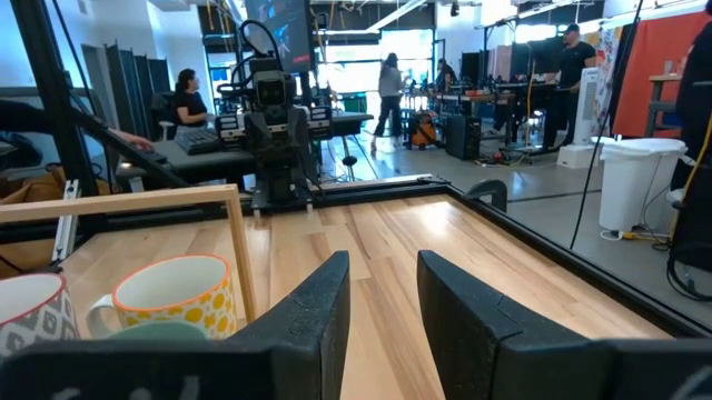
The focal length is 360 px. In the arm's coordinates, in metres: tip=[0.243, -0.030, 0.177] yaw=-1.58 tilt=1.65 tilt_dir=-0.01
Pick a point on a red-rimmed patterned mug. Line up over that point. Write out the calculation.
Red-rimmed patterned mug: at (38, 320)
Going straight down, the gripper lands: below the picture
Offset right in the picture ≈ -0.240 m
Offset up in the picture ≈ 0.123 m
Picture right, in the arm's axes = (cos(yaw), sin(yaw)) = (cos(-1.58), sin(-1.58)) = (-0.009, -1.000)
Picture up, in the arm's axes = (-sin(yaw), cos(yaw)) = (1.000, -0.009)
Move = offset right × picture right + offset up × picture up = -0.240 × (-0.009, -1.000) + 0.123 × (1.000, -0.009) = (0.125, 0.239) m
New position = tip + move = (0.243, -0.030) + (0.125, 0.239) = (0.368, 0.209) m
Length of the move = √(0.125² + 0.239²) = 0.270 m
Already lined up (within 0.02 m)? 0.270 ≥ 0.02, so no
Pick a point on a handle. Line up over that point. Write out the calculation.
Handle: at (105, 301)
Going straight down, the gripper lands: below the picture
Offset right in the picture ≈ -0.209 m
Offset up in the picture ≈ 0.148 m
Picture right, in the arm's axes = (cos(yaw), sin(yaw)) = (cos(-1.58), sin(-1.58)) = (-0.009, -1.000)
Picture up, in the arm's axes = (-sin(yaw), cos(yaw)) = (1.000, -0.009)
Move = offset right × picture right + offset up × picture up = -0.209 × (-0.009, -1.000) + 0.148 × (1.000, -0.009) = (0.150, 0.208) m
New position = tip + move = (0.243, -0.030) + (0.150, 0.208) = (0.393, 0.178) m
Length of the move = √(0.150² + 0.208²) = 0.256 m
Already lined up (within 0.02 m)? 0.256 ≥ 0.02, so no
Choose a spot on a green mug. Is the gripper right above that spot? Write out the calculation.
Green mug: at (164, 329)
Going straight down, the gripper lands: below the picture
Offset right in the picture ≈ -0.139 m
Offset up in the picture ≈ 0.105 m
Picture right, in the arm's axes = (cos(yaw), sin(yaw)) = (cos(-1.58), sin(-1.58)) = (-0.009, -1.000)
Picture up, in the arm's axes = (-sin(yaw), cos(yaw)) = (1.000, -0.009)
Move = offset right × picture right + offset up × picture up = -0.139 × (-0.009, -1.000) + 0.105 × (1.000, -0.009) = (0.106, 0.138) m
New position = tip + move = (0.243, -0.030) + (0.106, 0.138) = (0.349, 0.108) m
Length of the move = √(0.106² + 0.138²) = 0.174 m
Lined up (within 0.02 m)? 0.174 ≥ 0.02, so no
